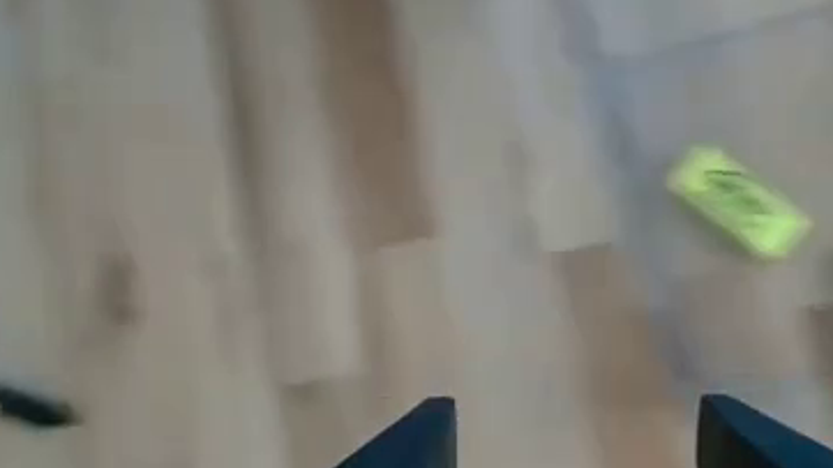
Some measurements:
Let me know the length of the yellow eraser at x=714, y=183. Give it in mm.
57
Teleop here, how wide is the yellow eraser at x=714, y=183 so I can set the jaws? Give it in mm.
22
